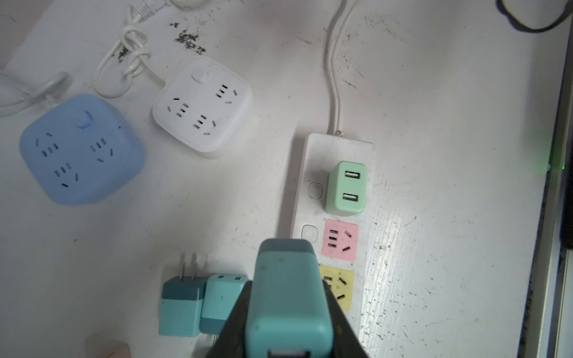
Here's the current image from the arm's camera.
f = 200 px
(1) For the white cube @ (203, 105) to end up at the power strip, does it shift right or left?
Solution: Right
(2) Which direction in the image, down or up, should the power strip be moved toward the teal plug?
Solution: Down
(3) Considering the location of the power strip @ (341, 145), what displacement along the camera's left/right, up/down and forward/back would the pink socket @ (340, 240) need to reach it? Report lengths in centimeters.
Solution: Right: 0.5 centimetres, up: 9.2 centimetres, forward: 1.7 centimetres
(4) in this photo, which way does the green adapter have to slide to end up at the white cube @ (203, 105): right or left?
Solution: Left
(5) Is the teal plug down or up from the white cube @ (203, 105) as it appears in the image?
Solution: Down
